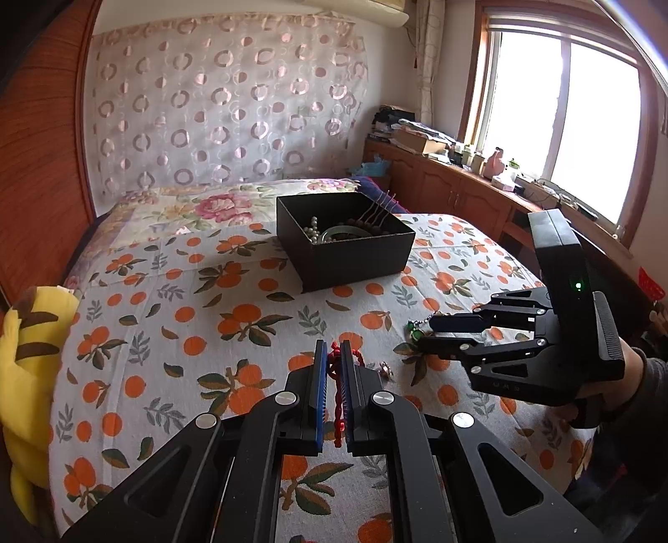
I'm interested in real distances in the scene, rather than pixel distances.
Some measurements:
Quick check: how far is pixel <289, 226> from pixel <454, 348>? Roughly is fine. -> 21 centimetres.
what depth is pixel <264, 163> at
Roughly is fine. -> 190 centimetres.
Straight-line distance, pixel <391, 87> to pixel <258, 147>? Roughly is fine. -> 136 centimetres.
I want the one farther from the camera, pixel <391, 87> or pixel <250, 202>. -> Pixel <391, 87>.
How far from the camera would you say pixel <289, 226> is? Roughly is fine. -> 28 centimetres.
What distance is there between pixel <358, 336> and pixel <250, 202>? Roughly is fine. -> 104 centimetres.
